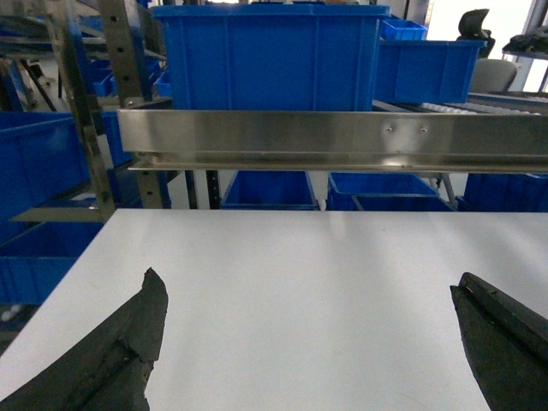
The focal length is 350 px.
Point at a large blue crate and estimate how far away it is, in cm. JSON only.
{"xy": [253, 56], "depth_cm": 53.2}
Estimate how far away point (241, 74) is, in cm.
54.5
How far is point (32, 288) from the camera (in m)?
1.041
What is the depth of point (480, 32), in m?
1.912
